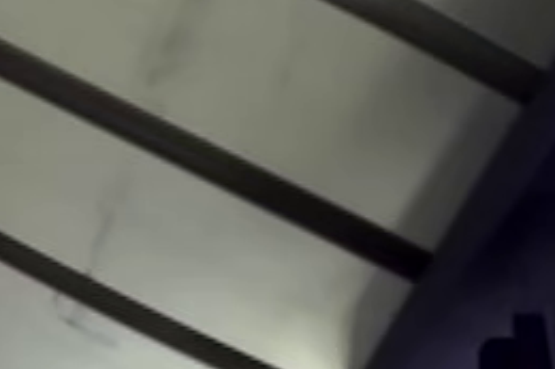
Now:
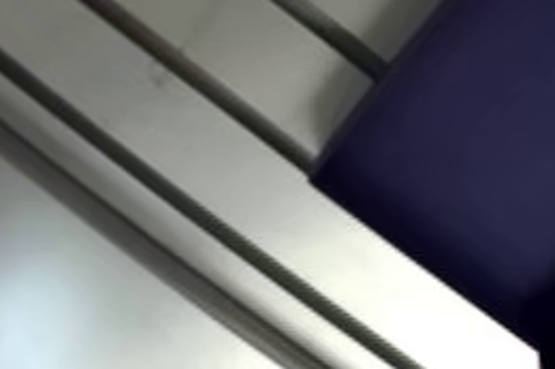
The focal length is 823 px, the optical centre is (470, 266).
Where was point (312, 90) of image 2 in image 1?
[312, 305]
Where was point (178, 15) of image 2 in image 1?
[64, 223]
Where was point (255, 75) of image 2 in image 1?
[211, 297]
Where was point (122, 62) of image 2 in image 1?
[12, 299]
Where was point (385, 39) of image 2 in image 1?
[414, 212]
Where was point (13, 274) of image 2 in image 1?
out of view
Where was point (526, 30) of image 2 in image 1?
out of view
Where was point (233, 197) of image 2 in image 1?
out of view
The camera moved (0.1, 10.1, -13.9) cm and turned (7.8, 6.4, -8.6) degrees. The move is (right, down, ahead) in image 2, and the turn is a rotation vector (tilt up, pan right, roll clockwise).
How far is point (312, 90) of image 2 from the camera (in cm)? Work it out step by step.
In image 1: (312, 305)
Lens distortion: too large to triangulate
Estimated depth ≈ 32.8 cm
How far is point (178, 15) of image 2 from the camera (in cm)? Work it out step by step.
In image 1: (64, 223)
Lens distortion: too large to triangulate
Estimated depth ≈ 31.2 cm
